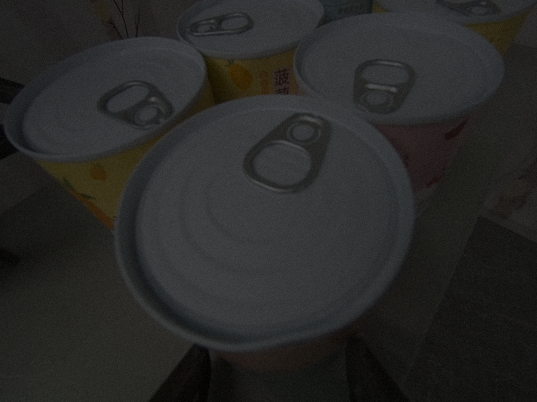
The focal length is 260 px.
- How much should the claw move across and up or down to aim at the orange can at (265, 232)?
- Approximately 0.1 inches to the left and 2.0 inches up.
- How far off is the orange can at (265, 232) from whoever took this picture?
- Roughly 2.7 inches from the viewpoint.
